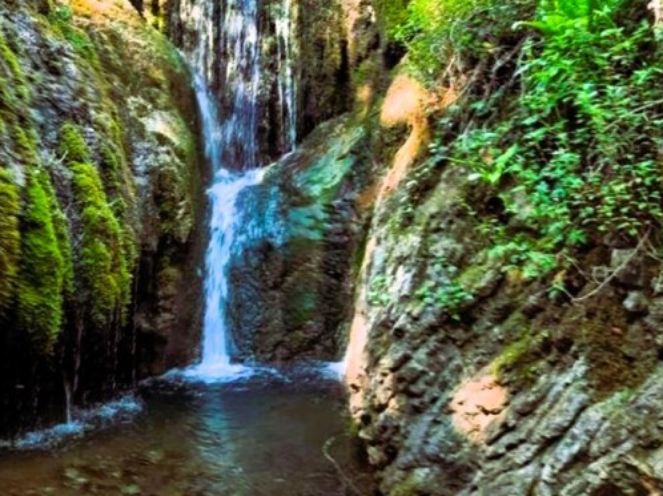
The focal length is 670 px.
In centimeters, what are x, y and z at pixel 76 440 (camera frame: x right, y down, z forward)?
(-199, 150, 516)

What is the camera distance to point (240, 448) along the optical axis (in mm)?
5221

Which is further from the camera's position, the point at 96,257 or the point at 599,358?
the point at 96,257

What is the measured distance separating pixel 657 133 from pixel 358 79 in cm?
645

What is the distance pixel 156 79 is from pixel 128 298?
3140 millimetres

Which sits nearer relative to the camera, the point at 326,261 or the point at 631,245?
the point at 631,245

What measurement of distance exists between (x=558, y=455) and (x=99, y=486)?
2.94 metres

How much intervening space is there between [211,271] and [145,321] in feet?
4.64

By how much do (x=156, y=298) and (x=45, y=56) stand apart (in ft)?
8.83

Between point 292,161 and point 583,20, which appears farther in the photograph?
point 292,161

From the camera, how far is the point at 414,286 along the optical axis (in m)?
4.23

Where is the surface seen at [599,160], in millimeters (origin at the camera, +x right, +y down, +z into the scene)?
(1318, -432, 3304)

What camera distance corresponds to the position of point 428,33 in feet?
17.3

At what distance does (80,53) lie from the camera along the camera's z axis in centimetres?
674

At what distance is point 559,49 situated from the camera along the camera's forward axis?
3647 mm

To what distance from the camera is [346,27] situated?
31.4ft

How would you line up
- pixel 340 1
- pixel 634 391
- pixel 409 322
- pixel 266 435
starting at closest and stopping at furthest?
1. pixel 634 391
2. pixel 409 322
3. pixel 266 435
4. pixel 340 1

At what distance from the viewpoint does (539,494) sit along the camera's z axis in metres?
3.11

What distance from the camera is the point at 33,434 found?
5.20m

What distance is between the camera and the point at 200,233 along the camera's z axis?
8.26 m

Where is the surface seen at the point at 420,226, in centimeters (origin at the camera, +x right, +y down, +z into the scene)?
(59, -14, 445)

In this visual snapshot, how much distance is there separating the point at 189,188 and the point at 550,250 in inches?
210

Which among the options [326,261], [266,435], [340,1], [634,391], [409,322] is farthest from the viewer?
[340,1]
